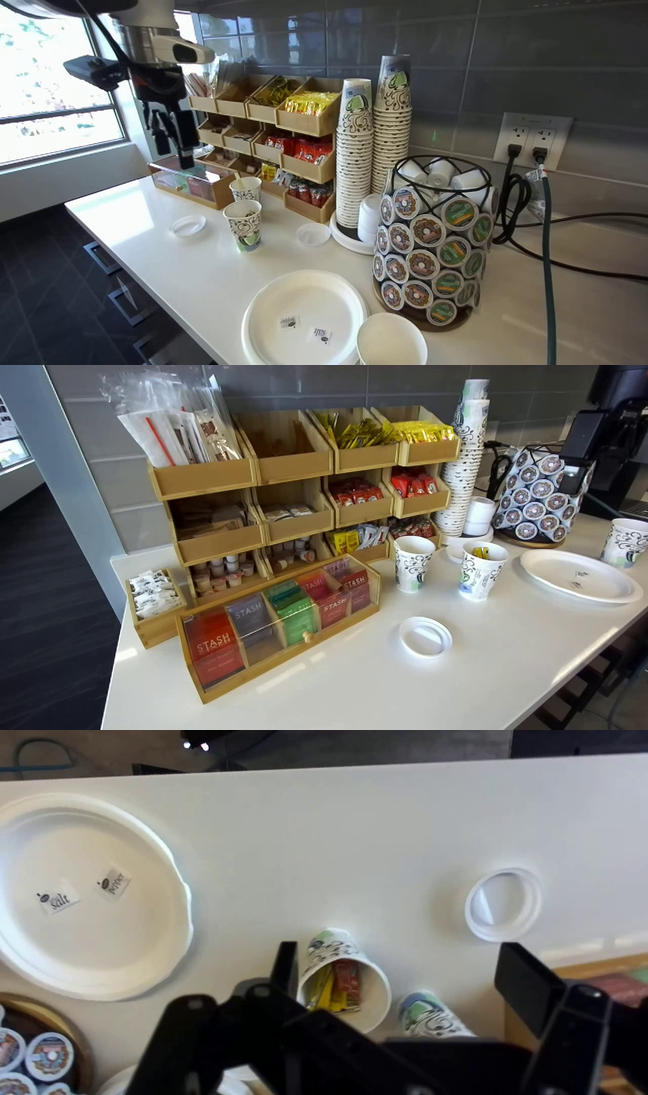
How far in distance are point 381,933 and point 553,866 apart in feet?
0.71

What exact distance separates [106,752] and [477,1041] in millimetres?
1370

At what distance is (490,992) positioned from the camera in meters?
0.49

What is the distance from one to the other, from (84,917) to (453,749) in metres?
1.23

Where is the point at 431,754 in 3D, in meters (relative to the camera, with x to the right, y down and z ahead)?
(0.359, -0.539, 1.257)

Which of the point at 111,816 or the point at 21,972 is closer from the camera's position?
the point at 111,816

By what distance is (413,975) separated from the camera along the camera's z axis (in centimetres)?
47.0

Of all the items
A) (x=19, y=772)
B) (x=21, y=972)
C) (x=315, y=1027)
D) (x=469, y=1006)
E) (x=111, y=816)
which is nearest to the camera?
(x=315, y=1027)

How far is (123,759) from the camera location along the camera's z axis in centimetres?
115.3

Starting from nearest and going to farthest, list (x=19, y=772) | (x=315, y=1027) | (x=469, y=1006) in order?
(x=315, y=1027)
(x=469, y=1006)
(x=19, y=772)

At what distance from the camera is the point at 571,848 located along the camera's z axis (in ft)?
1.42

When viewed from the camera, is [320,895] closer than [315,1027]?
No

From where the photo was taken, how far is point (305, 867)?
0.41 metres

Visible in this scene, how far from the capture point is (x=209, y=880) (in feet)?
1.35

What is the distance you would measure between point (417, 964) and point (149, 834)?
338 mm

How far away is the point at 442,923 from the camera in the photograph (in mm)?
450

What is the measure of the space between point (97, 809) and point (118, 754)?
0.97 metres

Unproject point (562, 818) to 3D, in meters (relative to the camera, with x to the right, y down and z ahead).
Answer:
(0.267, -0.108, 0.420)

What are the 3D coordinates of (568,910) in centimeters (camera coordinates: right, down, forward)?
(29.9, -0.4, 45.8)

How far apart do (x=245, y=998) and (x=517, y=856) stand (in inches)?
16.25

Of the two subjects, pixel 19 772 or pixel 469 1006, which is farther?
pixel 19 772

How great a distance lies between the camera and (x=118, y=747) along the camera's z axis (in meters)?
1.14

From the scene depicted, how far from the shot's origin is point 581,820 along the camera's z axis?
42.3 cm
